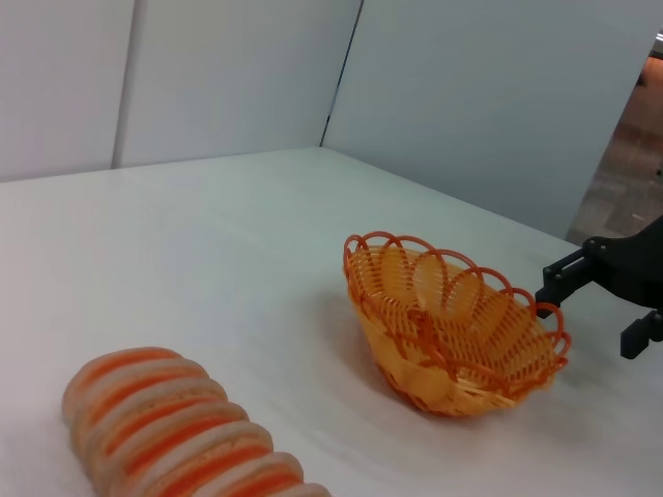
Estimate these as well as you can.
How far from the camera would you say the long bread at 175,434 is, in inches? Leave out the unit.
8.8
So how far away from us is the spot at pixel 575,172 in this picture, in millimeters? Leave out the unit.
814
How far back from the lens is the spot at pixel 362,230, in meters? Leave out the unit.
0.607
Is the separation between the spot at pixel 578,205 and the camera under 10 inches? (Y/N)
N.
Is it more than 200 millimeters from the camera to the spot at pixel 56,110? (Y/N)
Y.
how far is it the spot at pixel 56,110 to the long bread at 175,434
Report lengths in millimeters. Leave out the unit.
344
